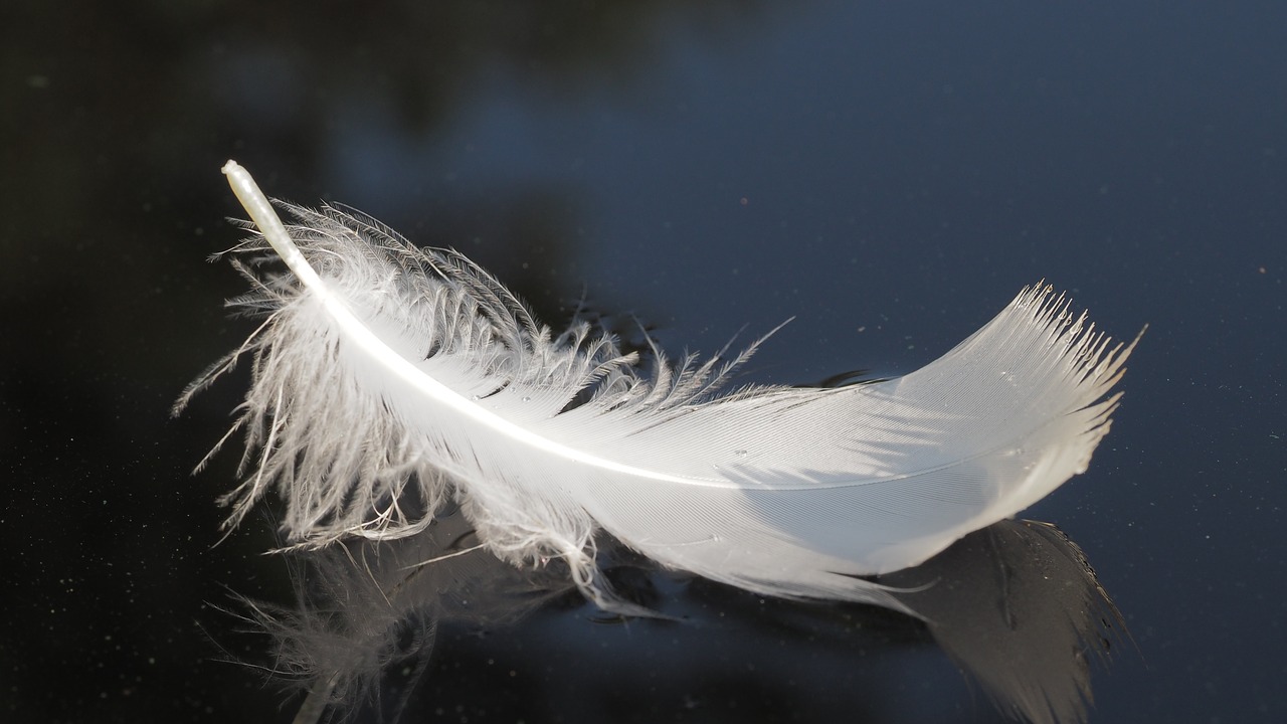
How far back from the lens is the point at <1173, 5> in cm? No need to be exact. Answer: approximately 21cm
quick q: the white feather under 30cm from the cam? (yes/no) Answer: yes
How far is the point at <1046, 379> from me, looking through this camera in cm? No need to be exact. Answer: approximately 15cm
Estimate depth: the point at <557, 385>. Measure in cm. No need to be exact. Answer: approximately 17cm
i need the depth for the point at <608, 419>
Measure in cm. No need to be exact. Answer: approximately 16cm
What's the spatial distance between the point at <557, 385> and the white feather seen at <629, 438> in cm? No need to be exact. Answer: approximately 1cm
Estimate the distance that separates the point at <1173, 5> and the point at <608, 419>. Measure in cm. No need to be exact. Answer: approximately 10cm
